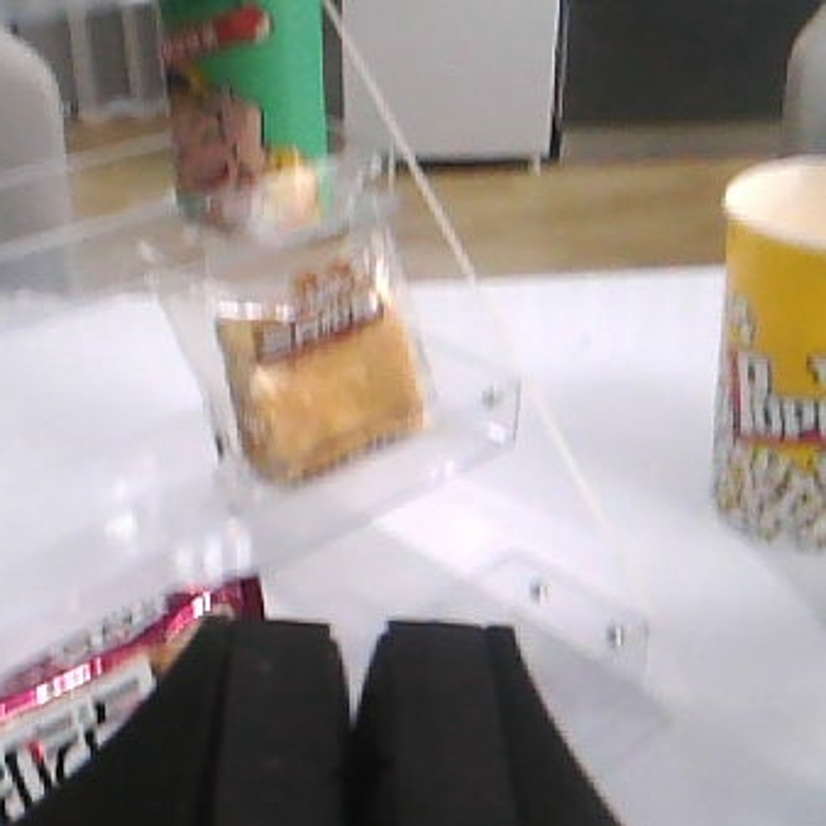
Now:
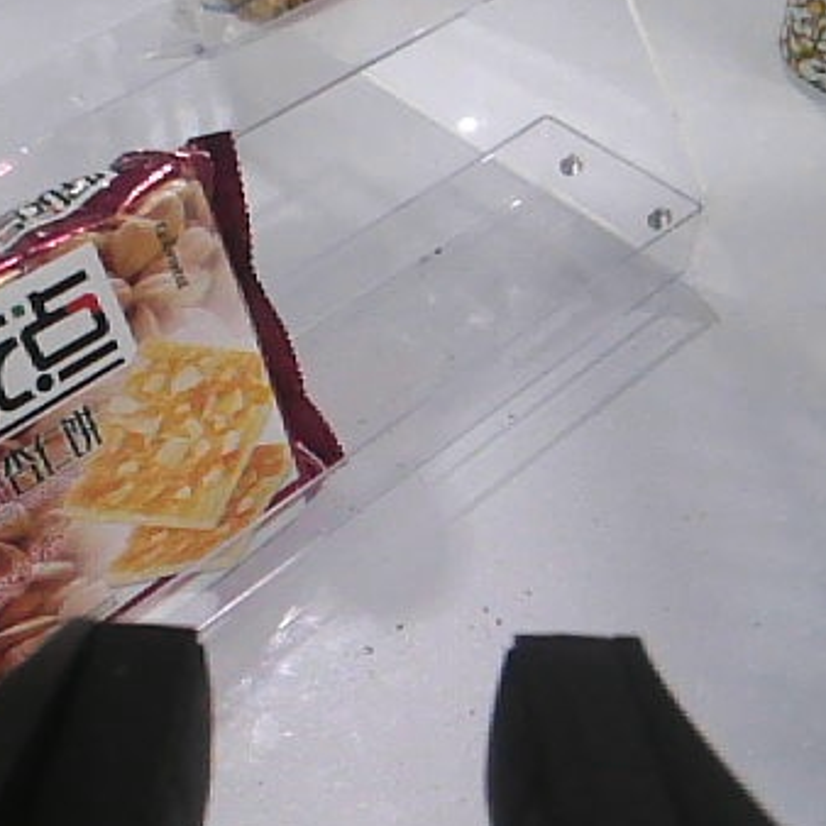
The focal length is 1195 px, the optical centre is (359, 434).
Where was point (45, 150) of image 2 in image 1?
[108, 587]
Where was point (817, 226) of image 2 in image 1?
[753, 642]
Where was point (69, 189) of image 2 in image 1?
[127, 617]
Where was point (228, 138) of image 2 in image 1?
[256, 576]
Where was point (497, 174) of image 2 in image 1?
[477, 598]
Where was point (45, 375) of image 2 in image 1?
hidden
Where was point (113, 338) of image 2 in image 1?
hidden
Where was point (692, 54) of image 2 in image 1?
[639, 500]
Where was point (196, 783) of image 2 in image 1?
on the gripper
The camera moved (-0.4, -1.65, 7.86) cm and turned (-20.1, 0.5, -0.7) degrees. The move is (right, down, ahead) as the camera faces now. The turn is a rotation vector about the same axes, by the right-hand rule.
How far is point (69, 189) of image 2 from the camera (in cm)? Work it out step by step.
In image 1: (127, 617)
Lens distortion: small
Corrected for the turn = (127, 617) rotated by (20.1, -0.5, 0.7) degrees = (114, 190)
Parallax in x = 114 - 69 = 45 px
Pixels from centre = 114 - 359 = -245 px
Depth = (focal length · move right - pixels from centre · move ahead) / parallax = (1195 · (-0.4) - (-245) · 7.86) / 45 = (-478 - (-1925.7)) / 45 = 1447.7 / 45 = 32.2 cm
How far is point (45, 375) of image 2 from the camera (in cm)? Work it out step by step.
In image 1: hidden, so can't triangulate
Estimated depth ≈ 30.1 cm
